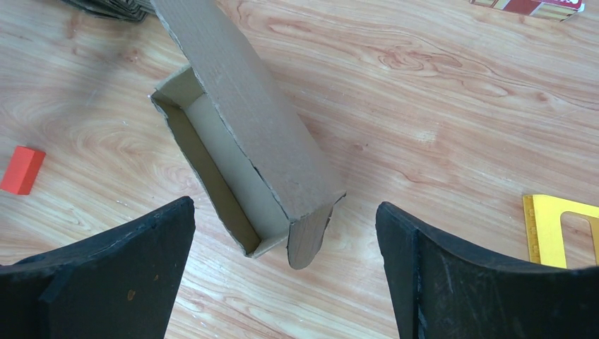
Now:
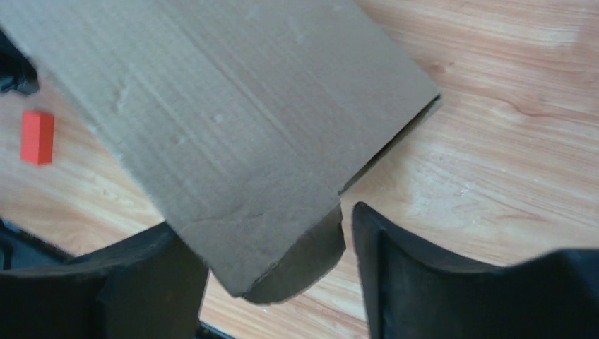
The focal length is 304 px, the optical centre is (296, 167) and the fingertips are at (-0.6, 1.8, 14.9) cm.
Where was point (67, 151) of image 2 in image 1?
[48, 184]
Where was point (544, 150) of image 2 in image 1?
[424, 205]
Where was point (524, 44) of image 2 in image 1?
[408, 138]
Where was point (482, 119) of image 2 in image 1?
[386, 182]
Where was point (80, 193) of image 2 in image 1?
[52, 223]
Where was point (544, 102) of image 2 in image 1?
[421, 174]
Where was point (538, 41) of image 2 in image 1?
[416, 137]
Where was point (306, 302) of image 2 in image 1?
[254, 325]
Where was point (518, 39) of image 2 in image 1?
[405, 135]
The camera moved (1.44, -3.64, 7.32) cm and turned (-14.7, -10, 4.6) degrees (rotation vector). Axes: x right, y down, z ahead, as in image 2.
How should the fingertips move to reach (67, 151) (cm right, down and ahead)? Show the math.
Match in image 1: (48, 184)
Lens distortion: small
Corrected for the turn = (48, 184) rotated by (14.7, 10, -4.6) degrees = (123, 124)
Parallax in x = 123 - 67 = 56 px
Pixels from centre = 123 - 296 = -173 px
Depth = (focal length * move right - pixels from centre * move ahead) / parallax = (304 * 1.44 - (-173) * 7.32) / 56 = (437.76 - (-1266.36)) / 56 = 1704.12 / 56 = 30.4 cm
Right of the camera: about -23.2 cm
Down from the camera: about -1.7 cm
Offset = (right, down, depth) - fingertips = (-23.2, -1.7, 30.4) - (-0.6, 1.8, 14.9) = (-22.6, -3.5, 15.5) cm
Between the fingers? no
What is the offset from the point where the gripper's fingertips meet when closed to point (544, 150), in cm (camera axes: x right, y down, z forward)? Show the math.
Match in image 1: (424, 205)
Lens distortion: small
Corrected for the turn = (424, 205) rotated by (14.7, 10, -4.6) degrees = (493, 112)
Parallax in x = 493 - 544 = -51 px
Pixels from centre = 493 - 296 = 197 px
Depth = (focal length * move right - pixels from centre * move ahead) / parallax = (304 * 1.44 - 197 * 7.32) / (-51) = (437.76 - 1442.04) / (-51) = -1004.28 / (-51) = 19.7 cm
Right of the camera: about 16.3 cm
Down from the camera: about -1.1 cm
Offset = (right, down, depth) - fingertips = (16.3, -1.1, 19.7) - (-0.6, 1.8, 14.9) = (16.9, -2.9, 4.8) cm
Between the fingers? no
